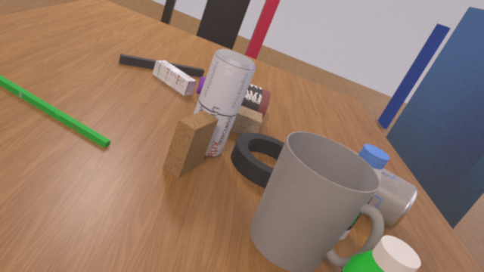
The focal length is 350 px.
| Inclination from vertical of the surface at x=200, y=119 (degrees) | 90° |
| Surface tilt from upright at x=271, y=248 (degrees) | 3° |
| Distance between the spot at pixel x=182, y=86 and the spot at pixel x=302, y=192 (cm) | 37 cm |
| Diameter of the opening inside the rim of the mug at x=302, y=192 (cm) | 9 cm |
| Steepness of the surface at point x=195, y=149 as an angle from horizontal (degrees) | 90° |
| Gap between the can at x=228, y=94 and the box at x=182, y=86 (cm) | 13 cm |
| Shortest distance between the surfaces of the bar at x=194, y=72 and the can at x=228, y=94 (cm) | 23 cm |
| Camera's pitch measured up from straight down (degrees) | 65° |
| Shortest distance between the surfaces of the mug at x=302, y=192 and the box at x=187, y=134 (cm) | 9 cm |
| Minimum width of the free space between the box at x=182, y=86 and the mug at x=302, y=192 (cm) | 29 cm |
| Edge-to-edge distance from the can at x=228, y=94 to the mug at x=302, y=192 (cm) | 10 cm |
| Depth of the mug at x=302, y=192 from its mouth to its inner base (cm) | 10 cm |
